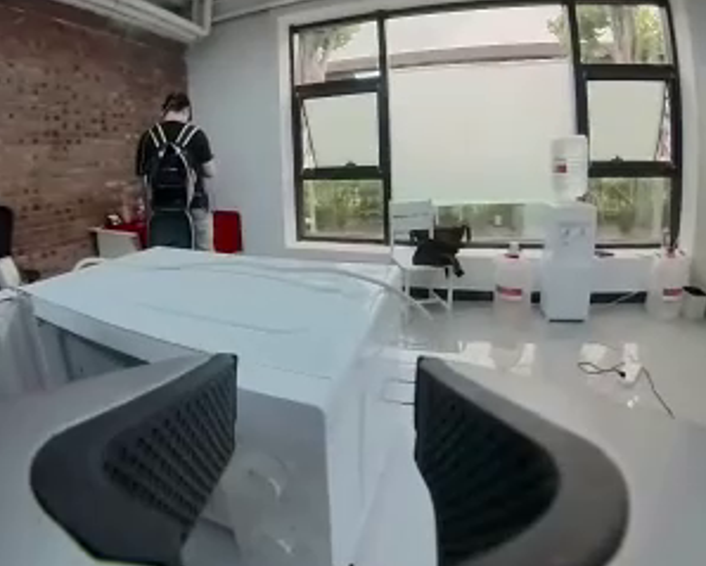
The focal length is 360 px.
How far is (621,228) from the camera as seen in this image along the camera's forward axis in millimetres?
2752

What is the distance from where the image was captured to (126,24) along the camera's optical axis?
2243mm

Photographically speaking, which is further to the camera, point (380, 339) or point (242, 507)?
point (380, 339)

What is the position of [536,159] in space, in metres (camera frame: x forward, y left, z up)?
(2.738, -1.582, 0.975)

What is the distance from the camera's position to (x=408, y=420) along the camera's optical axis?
0.570 meters

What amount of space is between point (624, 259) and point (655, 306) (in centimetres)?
42.8

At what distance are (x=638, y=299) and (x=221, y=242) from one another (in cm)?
355.6

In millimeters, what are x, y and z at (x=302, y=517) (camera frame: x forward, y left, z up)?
(258, 35, -177)

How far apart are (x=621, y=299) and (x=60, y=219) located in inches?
171.67

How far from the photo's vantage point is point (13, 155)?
1.744 m

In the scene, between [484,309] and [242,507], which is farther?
[484,309]

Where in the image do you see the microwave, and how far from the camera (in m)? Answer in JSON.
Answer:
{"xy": [264, 346], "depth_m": 0.283}

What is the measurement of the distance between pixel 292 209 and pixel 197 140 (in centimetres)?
139.4

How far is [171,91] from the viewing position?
292.7 centimetres

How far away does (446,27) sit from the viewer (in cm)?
254.3

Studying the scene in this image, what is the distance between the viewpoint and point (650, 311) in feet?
7.702

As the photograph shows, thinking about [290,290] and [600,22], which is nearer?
[290,290]

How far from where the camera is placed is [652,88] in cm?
221.9
